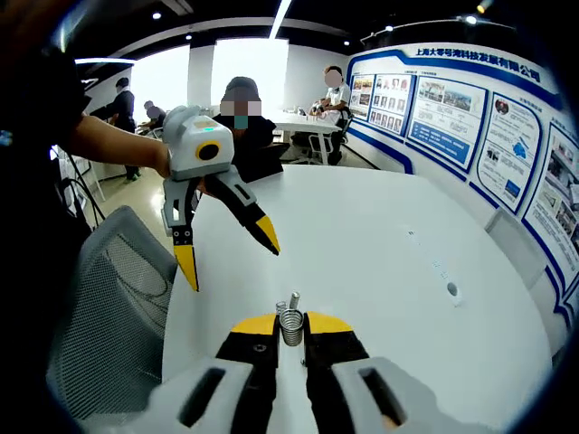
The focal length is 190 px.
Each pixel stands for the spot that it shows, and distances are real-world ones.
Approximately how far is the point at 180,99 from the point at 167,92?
40.0 centimetres

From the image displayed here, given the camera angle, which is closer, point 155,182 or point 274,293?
point 274,293

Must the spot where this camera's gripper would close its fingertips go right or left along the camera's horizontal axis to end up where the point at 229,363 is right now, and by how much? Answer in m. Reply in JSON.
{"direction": "left", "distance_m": 0.027}

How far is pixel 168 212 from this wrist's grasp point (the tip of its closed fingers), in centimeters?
16.3

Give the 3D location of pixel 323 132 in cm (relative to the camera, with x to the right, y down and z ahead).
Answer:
(35.7, -107.5, 204.4)

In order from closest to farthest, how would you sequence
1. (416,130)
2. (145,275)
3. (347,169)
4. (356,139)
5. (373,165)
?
(145,275) → (347,169) → (416,130) → (373,165) → (356,139)

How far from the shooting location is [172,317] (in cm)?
23.9

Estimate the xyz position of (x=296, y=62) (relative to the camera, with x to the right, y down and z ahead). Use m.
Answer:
(0.073, -3.616, 3.150)

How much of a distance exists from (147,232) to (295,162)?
8.392 feet

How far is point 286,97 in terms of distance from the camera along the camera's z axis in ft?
11.821

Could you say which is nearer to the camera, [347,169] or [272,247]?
[272,247]

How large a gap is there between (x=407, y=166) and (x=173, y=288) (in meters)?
3.035

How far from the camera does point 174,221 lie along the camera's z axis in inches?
6.89

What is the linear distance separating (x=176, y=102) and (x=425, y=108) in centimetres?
475.1

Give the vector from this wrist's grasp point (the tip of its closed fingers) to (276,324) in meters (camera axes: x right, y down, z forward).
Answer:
(-0.013, -0.005, -0.028)

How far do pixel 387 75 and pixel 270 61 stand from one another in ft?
8.115

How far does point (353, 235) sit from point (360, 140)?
3.847 m

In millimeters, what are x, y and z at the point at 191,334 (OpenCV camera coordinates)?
(-155, 169, 225)

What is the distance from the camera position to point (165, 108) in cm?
304.3

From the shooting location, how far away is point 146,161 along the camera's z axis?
219mm

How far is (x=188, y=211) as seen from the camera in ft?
0.631

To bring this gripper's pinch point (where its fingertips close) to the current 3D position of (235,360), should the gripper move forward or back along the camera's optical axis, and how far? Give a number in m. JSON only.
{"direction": "back", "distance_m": 0.070}

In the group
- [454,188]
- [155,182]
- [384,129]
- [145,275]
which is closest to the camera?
[145,275]

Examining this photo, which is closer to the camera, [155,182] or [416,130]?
[416,130]

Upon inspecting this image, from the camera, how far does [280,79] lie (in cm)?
333.2

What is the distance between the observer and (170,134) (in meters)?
0.154

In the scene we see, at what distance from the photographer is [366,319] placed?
0.909 ft
